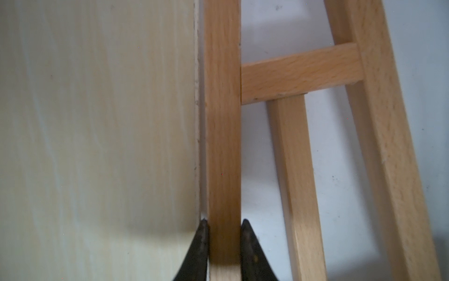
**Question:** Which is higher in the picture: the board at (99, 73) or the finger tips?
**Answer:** the board at (99, 73)

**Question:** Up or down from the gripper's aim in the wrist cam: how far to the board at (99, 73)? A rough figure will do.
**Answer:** up by 8 cm

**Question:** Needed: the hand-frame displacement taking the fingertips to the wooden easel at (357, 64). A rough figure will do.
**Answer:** right by 7 cm, up by 8 cm and forward by 3 cm

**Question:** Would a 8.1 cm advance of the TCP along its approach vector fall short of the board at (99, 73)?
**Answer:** no

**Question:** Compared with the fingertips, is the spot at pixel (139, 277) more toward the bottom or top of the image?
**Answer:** bottom

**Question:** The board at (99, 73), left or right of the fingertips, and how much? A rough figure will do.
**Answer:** left by 7 cm

